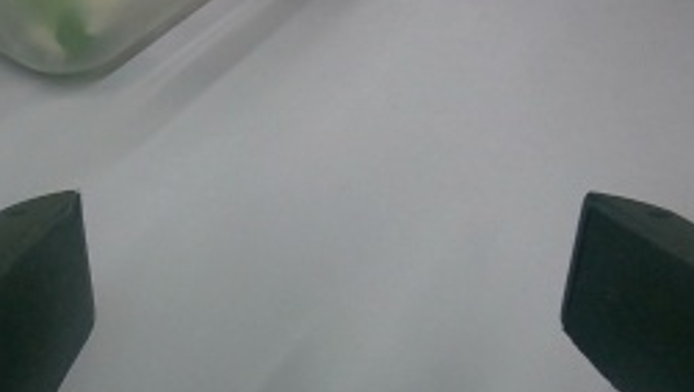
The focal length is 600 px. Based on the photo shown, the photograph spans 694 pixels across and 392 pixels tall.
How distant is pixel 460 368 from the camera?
0.477 ft

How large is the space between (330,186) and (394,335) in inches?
2.00

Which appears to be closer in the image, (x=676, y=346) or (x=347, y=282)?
(x=676, y=346)

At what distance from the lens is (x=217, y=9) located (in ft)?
0.756

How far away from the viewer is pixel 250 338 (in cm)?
14.4

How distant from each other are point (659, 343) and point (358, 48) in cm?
16.4

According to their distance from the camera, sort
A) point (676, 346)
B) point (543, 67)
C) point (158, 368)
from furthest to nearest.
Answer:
1. point (543, 67)
2. point (158, 368)
3. point (676, 346)

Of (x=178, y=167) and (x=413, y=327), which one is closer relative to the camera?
(x=413, y=327)

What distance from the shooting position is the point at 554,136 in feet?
0.667

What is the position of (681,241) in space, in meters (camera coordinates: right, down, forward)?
(0.044, 0.006, 0.084)

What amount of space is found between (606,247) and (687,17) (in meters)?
0.206

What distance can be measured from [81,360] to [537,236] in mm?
126

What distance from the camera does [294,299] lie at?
0.153 meters

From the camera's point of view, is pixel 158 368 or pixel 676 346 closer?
pixel 676 346

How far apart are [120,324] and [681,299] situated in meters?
0.119

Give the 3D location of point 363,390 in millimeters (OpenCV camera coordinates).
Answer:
(4, 46, 139)

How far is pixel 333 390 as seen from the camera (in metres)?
0.138

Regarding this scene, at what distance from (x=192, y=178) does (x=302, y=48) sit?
0.072 meters

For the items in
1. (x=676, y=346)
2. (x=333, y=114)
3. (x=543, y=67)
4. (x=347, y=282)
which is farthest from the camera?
(x=543, y=67)

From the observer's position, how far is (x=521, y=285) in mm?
163

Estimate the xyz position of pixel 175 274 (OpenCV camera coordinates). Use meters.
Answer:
(-0.045, 0.021, 0.154)

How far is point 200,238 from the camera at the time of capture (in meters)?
0.162

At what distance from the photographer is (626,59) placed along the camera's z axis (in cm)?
23.5
